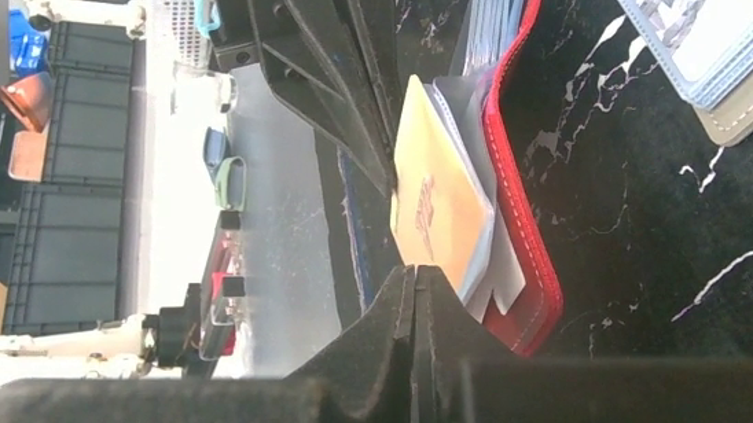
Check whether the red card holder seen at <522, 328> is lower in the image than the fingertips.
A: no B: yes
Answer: B
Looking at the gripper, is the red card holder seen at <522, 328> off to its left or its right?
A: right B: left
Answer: A
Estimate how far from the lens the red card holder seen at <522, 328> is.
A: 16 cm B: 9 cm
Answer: A
